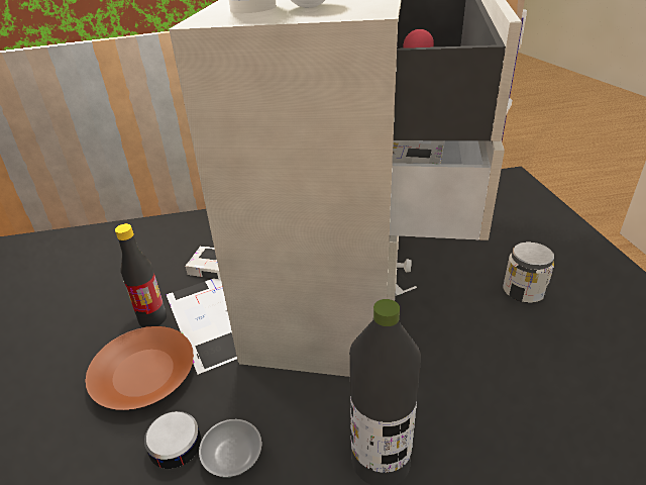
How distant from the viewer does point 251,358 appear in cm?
90.7

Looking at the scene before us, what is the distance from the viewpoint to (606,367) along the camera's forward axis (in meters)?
0.894

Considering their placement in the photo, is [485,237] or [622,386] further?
[622,386]

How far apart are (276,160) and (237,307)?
0.294 metres

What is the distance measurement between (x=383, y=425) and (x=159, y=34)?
1118 mm

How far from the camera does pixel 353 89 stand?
592mm

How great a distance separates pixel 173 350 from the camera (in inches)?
37.18

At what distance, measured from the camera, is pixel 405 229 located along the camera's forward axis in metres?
0.712

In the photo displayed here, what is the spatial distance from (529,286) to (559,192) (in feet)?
5.993

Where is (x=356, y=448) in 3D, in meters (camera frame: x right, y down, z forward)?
(0.046, 0.290, 0.704)

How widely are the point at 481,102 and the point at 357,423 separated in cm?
43.6

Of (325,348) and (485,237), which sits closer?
(485,237)

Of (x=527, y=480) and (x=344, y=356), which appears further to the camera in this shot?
(x=344, y=356)

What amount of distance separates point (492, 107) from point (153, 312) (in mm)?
737

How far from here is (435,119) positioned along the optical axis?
24.18 inches

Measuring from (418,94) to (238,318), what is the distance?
476 millimetres

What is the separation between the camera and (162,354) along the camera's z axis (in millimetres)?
943

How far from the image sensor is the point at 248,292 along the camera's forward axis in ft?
2.662

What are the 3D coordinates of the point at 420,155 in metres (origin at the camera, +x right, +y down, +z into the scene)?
(0.165, -0.149, 0.863)

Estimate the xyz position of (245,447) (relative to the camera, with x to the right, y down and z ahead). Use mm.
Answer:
(-123, 325, 777)

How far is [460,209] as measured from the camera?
2.231ft
